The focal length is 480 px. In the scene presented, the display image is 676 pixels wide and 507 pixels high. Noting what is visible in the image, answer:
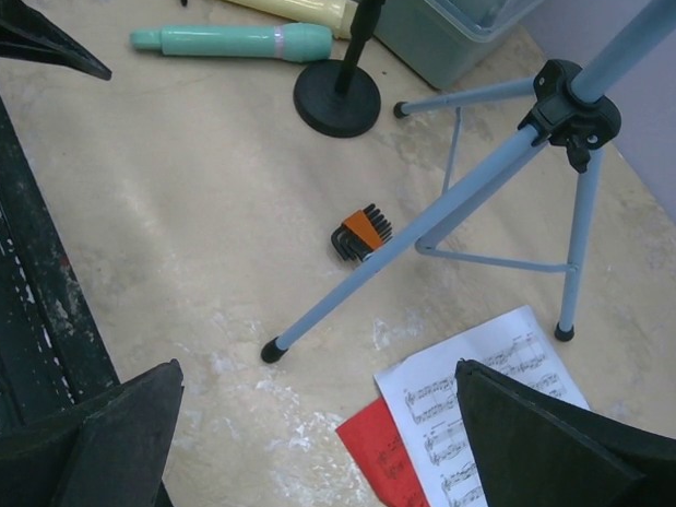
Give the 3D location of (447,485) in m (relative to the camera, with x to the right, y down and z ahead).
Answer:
(0.105, 0.223, 0.454)

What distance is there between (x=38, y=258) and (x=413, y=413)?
1.295 ft

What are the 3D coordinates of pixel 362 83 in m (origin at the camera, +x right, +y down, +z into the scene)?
(0.029, -0.211, 0.592)

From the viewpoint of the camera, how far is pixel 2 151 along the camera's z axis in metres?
0.476

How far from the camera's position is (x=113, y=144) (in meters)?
0.504

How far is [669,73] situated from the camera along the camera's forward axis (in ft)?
1.956

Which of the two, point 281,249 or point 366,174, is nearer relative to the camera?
point 281,249

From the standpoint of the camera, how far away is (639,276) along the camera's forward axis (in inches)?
23.84

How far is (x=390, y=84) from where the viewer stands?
24.64 inches

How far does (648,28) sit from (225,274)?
38.7 cm

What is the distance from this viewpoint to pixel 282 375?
0.459m

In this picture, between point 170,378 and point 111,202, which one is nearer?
point 170,378

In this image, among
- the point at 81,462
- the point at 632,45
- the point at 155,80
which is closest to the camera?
the point at 81,462

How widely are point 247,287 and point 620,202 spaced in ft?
1.678

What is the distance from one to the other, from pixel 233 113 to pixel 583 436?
1.766ft

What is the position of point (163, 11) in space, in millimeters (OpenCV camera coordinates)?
(-219, -302, 585)

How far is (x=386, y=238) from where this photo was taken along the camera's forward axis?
536 mm

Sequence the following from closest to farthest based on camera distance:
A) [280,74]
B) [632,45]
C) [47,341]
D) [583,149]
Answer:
[632,45], [583,149], [47,341], [280,74]

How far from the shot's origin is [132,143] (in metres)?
0.510

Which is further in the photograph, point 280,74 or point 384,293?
point 280,74

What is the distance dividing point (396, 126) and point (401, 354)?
0.287 meters

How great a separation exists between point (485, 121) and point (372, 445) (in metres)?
0.439

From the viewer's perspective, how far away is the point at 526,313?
0.544 m
